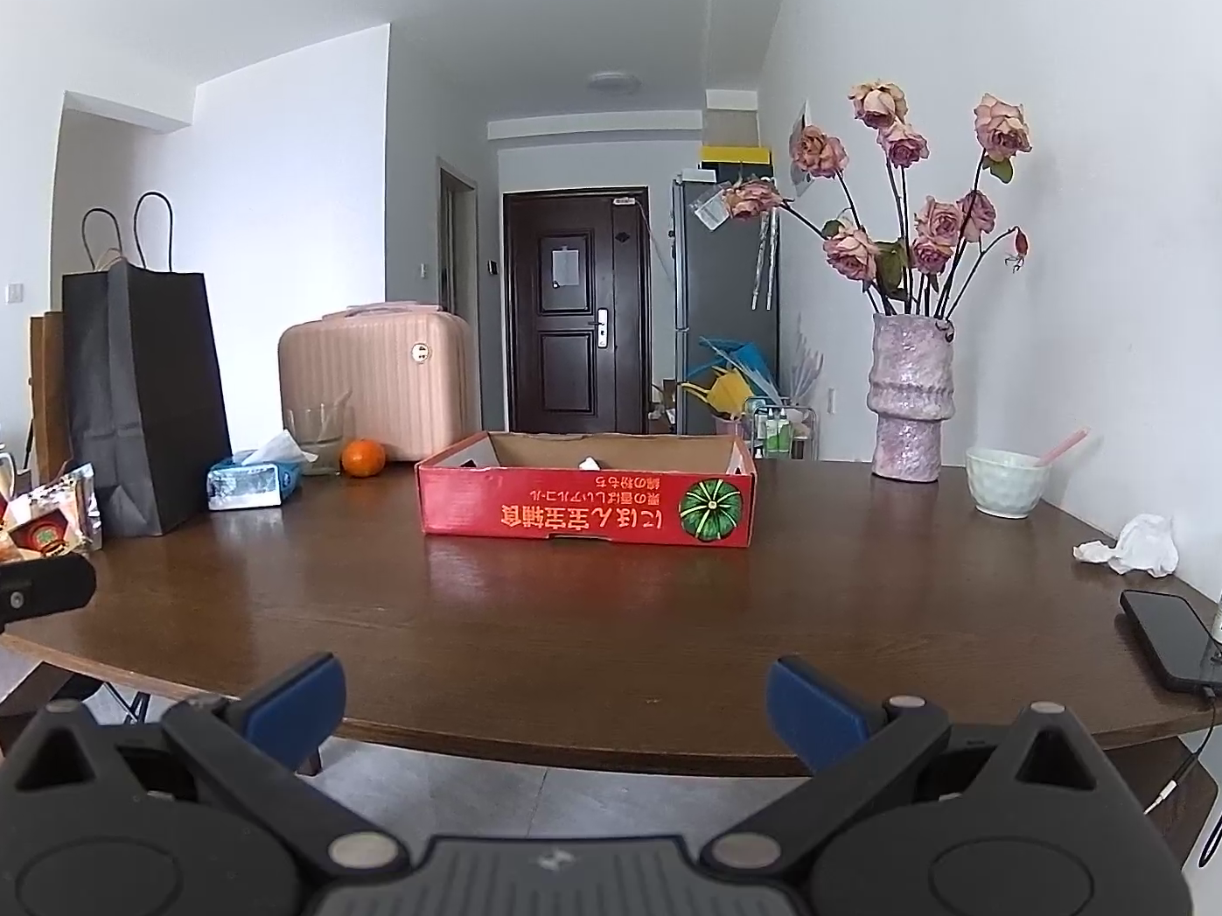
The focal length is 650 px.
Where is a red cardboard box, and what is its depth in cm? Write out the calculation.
Location: (500, 485)
Edges: (419, 485), (753, 492)
Size in pixels = √((753 - 419)² + (492 - 485)²) = 334 px
Real size ≈ 31.9 cm
Distance from the camera = focal length × real size / size in pixels = 650 × 31.9 / 334 = 62.1 cm
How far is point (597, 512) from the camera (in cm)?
60.4
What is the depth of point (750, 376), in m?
2.73
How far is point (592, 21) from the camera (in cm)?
274.0
